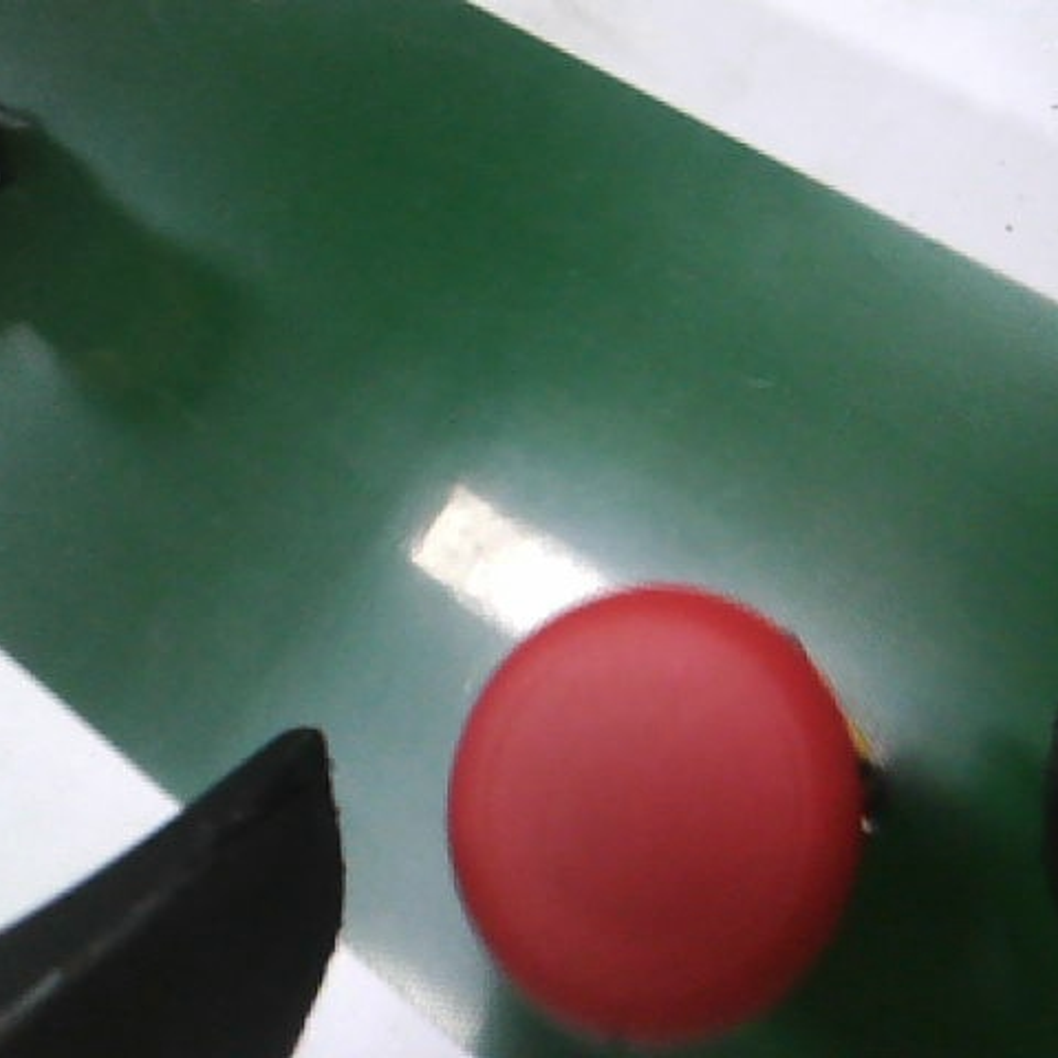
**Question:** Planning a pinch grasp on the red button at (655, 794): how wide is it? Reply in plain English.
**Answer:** Best guess: 1.5 inches.

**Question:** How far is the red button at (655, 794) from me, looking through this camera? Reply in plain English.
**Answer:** It's about 3.9 inches away.

